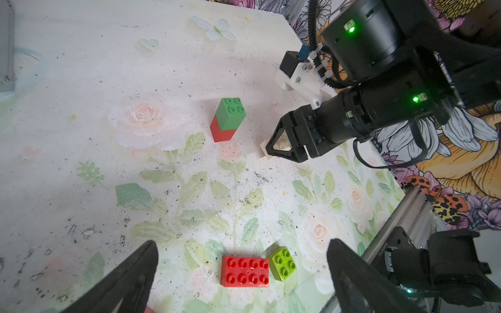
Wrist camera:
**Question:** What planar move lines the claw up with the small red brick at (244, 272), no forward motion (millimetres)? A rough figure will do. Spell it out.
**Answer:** One millimetre left / one hundred fifty-one millimetres down.

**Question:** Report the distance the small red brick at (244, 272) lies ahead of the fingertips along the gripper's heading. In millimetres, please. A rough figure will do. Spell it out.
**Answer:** Seventy-eight millimetres.

